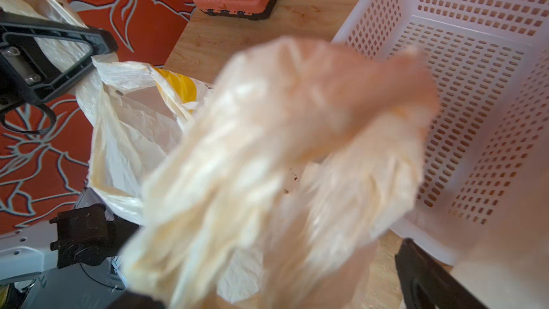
[request] Teleop check — nudging the hand 0.1 m forward, would it still be short of the white perforated basket at 496,57?
[reply] yes
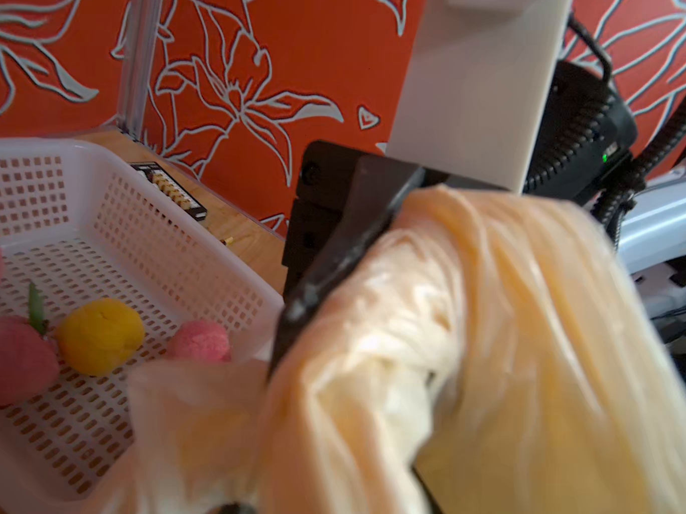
[request] Teleop check — nudging the hand 0.4 m forward, would it still be short of the white basket at 178,222?
[reply] no
